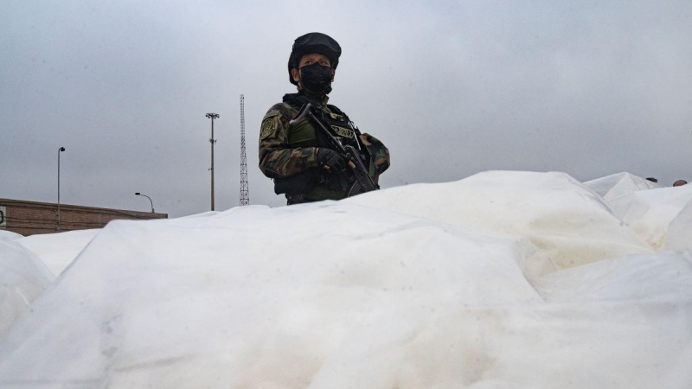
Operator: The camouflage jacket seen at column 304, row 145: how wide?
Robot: 62.9 centimeters, roughly.
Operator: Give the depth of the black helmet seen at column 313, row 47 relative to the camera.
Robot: Roughly 371.7 centimeters from the viewpoint.
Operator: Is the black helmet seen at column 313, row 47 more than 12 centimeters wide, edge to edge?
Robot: yep
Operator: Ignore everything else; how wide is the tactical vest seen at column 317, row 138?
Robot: 40.0 centimeters wide.
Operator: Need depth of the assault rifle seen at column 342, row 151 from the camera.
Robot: That's 356.8 centimeters.
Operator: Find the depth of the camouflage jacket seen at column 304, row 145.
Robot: Close to 360.6 centimeters.
